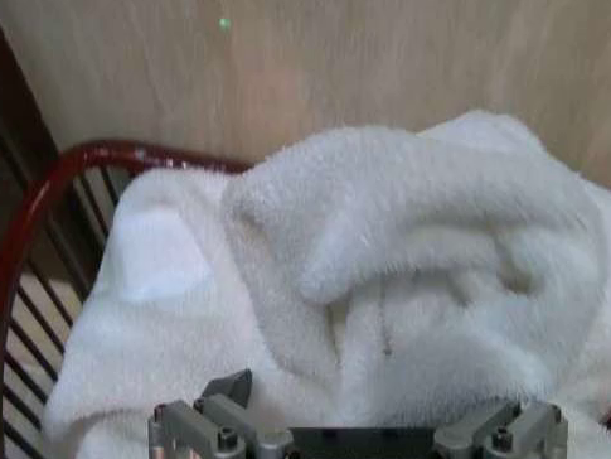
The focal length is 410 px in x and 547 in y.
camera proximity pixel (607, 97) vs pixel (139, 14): pixel (607, 97)
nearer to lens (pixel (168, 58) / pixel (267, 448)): pixel (267, 448)
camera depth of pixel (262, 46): 0.242 metres
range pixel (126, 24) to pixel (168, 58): 0.027 metres
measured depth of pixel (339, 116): 0.257 metres
